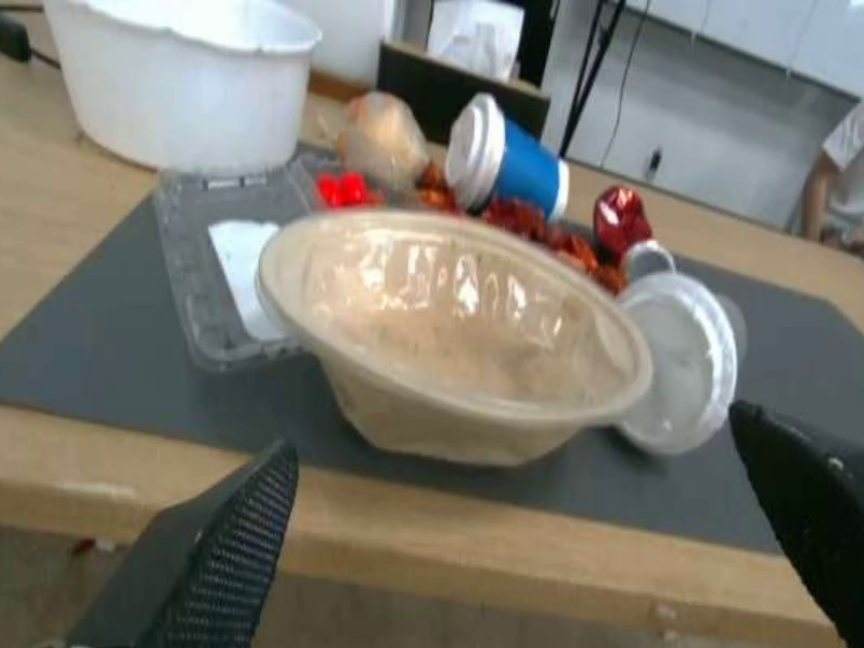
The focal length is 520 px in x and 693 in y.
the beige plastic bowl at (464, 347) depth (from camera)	31.1cm.
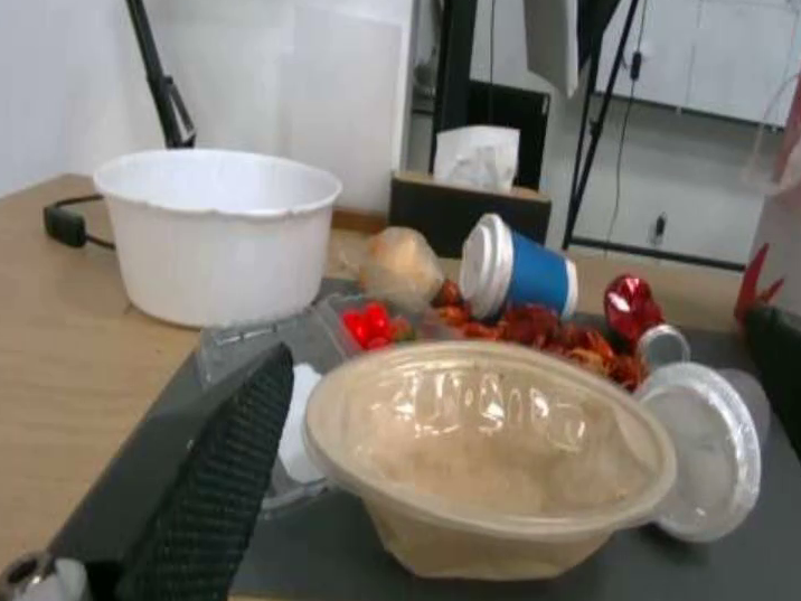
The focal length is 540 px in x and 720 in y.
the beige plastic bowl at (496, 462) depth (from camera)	33.6cm.
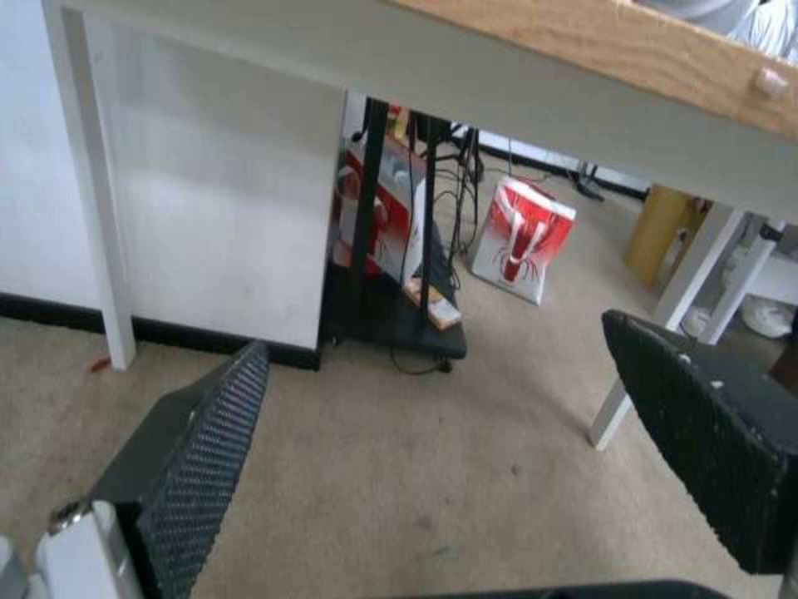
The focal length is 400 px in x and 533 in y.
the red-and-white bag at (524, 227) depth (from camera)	144.0cm.
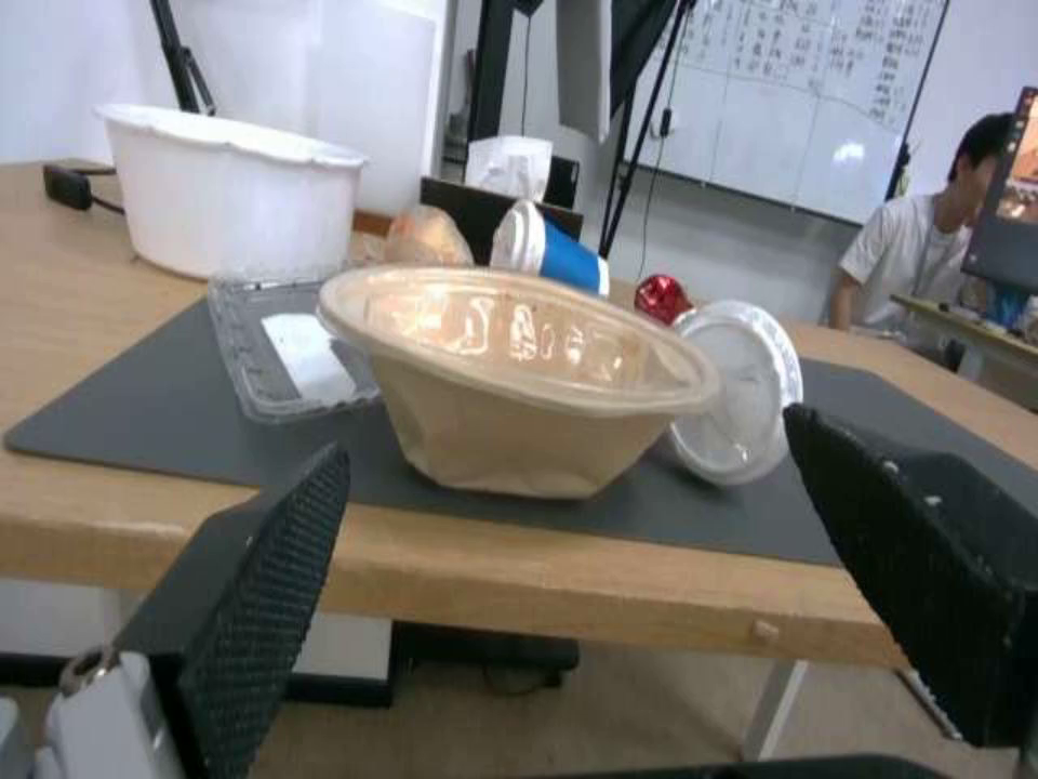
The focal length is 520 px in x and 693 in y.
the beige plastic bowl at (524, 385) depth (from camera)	19.8cm.
